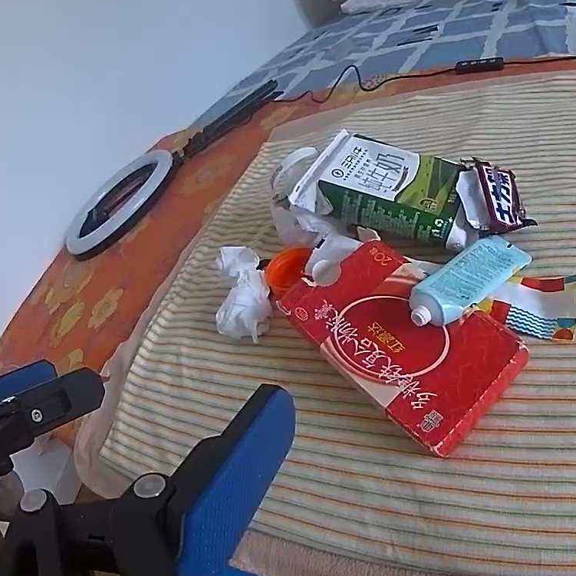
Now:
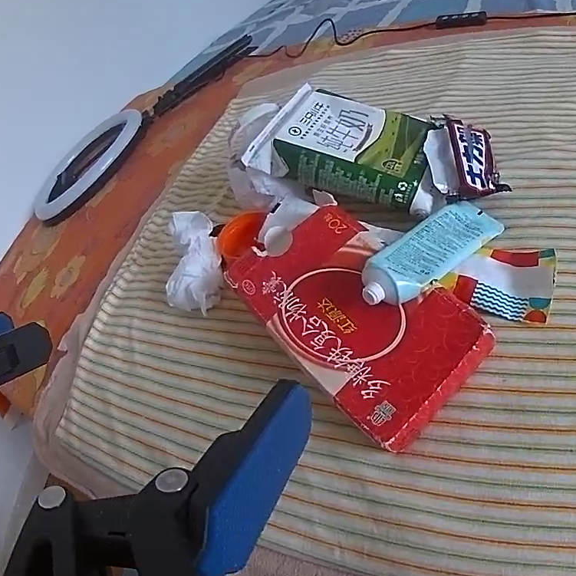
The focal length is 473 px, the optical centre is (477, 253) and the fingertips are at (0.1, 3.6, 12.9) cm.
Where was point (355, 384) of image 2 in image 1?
[405, 397]
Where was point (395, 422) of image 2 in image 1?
[442, 428]
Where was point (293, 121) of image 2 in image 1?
[335, 164]
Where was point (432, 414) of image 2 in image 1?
[475, 422]
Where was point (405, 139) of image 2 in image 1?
[438, 180]
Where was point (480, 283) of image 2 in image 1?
[513, 307]
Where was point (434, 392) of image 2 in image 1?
[476, 401]
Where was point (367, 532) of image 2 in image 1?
[418, 530]
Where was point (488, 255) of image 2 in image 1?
[519, 282]
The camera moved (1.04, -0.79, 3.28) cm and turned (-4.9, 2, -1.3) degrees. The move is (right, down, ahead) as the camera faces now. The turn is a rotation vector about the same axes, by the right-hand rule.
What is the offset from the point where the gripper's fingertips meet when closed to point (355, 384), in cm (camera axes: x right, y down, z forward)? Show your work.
Same point in image 1: (405, 397)
Lens distortion: too large to triangulate
Estimated depth ≈ 21.7 cm
Right of the camera ≈ -5.9 cm
Down from the camera ≈ 6.3 cm
Offset = (right, down, depth) - fingertips = (-5.9, 6.3, 21.7) - (0.1, 3.6, 12.9) = (-6.0, 2.7, 8.8) cm
Between the fingers? no
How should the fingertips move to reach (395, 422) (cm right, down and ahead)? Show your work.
Same point in image 1: (442, 428)
Lens distortion: small
Corrected for the turn = (442, 428) rotated by (4.9, -2, 1.3) degrees = (423, 383)
Shift in y = 383 - 422 = -39 px
Pixels from centre = 383 - 253 = 130 px
Depth = (focal length * move down - pixels from centre * move ahead) / shift = (473 * (-0.79) - 130 * 3.28) / (-39) = (-373.67 - 426.4) / (-39) = -800.07 / (-39) = 20.5 cm
Right of the camera ≈ -3.8 cm
Down from the camera ≈ 7.7 cm
Offset = (right, down, depth) - fingertips = (-3.8, 7.7, 20.5) - (0.1, 3.6, 12.9) = (-3.9, 4.1, 7.6) cm
Between the fingers? no
